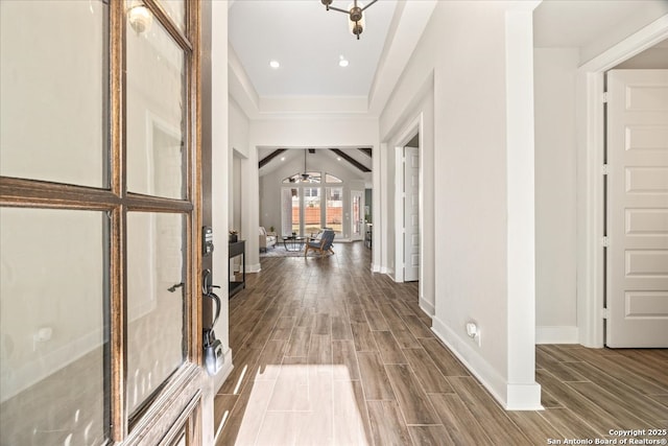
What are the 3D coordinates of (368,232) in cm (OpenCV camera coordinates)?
(140, 38, 1160)

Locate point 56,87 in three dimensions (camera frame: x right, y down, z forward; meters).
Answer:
(-0.46, -0.23, 0.48)

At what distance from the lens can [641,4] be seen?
2.07 metres

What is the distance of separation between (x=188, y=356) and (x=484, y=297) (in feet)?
5.97

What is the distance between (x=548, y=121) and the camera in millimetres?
2559

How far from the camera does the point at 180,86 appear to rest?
845mm

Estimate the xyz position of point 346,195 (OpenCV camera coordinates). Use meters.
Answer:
(0.54, -1.23, 13.12)

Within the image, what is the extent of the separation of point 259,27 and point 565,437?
4682 millimetres

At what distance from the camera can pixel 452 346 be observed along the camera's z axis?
2.41 metres

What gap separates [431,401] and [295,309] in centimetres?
206

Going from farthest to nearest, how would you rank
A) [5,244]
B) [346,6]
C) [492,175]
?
[346,6]
[492,175]
[5,244]

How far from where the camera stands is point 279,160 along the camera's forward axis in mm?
11828

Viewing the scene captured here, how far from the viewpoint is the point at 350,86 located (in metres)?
5.34

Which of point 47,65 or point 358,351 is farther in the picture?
point 358,351

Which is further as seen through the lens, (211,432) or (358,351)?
(358,351)

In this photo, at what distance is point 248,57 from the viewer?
173 inches

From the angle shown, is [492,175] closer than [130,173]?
No

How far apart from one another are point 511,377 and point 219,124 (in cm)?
243

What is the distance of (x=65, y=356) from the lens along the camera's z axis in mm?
544

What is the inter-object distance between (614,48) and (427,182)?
6.04 feet

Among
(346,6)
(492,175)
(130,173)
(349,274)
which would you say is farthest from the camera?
(349,274)

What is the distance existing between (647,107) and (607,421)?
2.47 meters

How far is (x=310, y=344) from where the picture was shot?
2539 mm
